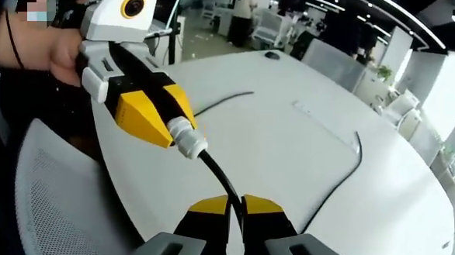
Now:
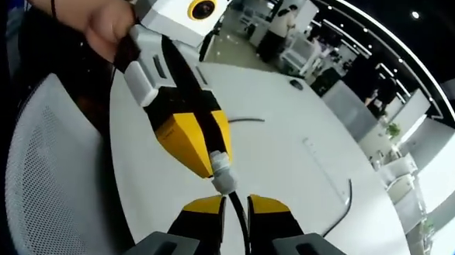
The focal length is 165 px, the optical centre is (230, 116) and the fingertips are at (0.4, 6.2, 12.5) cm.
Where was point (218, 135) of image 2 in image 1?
[173, 104]
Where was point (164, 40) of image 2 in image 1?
[111, 45]
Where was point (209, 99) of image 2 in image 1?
[160, 78]
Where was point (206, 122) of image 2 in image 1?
[158, 95]
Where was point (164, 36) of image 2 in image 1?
[111, 42]
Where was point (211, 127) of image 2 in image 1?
[164, 99]
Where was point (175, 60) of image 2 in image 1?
[123, 56]
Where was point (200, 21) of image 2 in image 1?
[135, 17]
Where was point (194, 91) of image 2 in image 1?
[144, 75]
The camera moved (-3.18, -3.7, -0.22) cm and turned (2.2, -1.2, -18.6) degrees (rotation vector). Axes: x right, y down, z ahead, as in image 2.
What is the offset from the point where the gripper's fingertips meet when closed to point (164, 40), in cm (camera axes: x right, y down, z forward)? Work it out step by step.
Same point in image 1: (111, 45)
Lens distortion: too large to triangulate
Depth by eye: about 14.0 cm
Right of the camera: about -6.5 cm
Down from the camera: about -7.5 cm
From the fingertips = (right, down, depth) - fingertips = (-6.5, -7.5, 14.0) - (0.4, 6.2, 12.5) = (-6.9, -13.7, 1.5) cm
If I closed now, would that point be between the fingertips? no
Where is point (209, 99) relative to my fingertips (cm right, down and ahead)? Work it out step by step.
Same point in image 1: (160, 78)
Lens distortion: too large to triangulate
Depth by eye: about 14.5 cm
Right of the camera = (x - centre x) * depth / focal length = (209 - 230) * 14.5 / 165 = -1.8 cm
Down from the camera = (y - centre y) * depth / focal length = (99 - 116) * 14.5 / 165 = -1.5 cm
From the fingertips = (right, down, depth) - fingertips = (-1.8, -1.5, 14.5) - (0.4, 6.2, 12.5) = (-2.2, -7.7, 2.0) cm
If I closed now, would that point be between the fingertips? no
